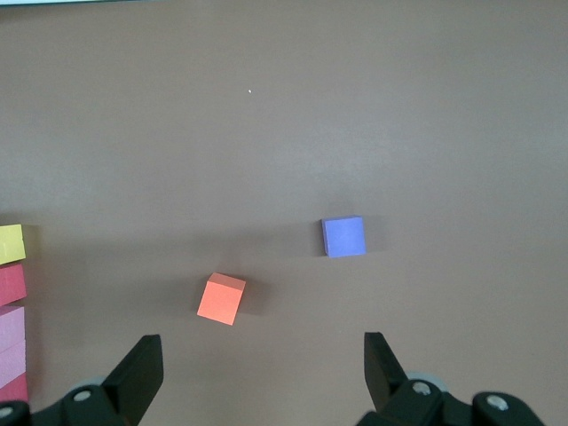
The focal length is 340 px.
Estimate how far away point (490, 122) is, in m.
0.589
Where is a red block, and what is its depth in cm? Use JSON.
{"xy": [12, 284], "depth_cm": 58.6}
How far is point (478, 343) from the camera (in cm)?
61.4
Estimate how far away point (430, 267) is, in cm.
60.6
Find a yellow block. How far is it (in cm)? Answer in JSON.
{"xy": [12, 250], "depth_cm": 58.7}
